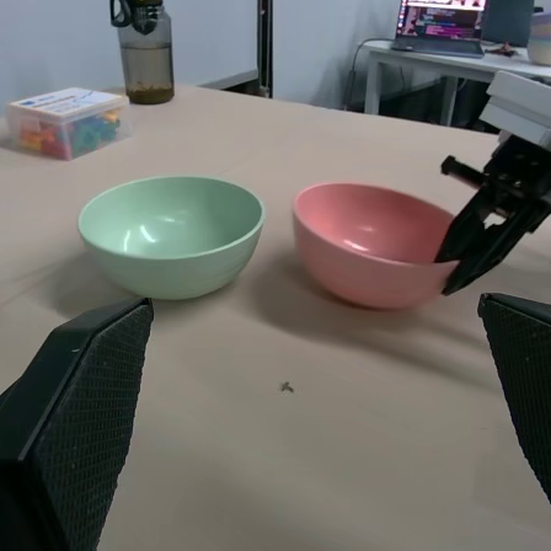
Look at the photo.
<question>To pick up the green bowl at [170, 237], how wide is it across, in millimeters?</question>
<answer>About 112 mm.</answer>
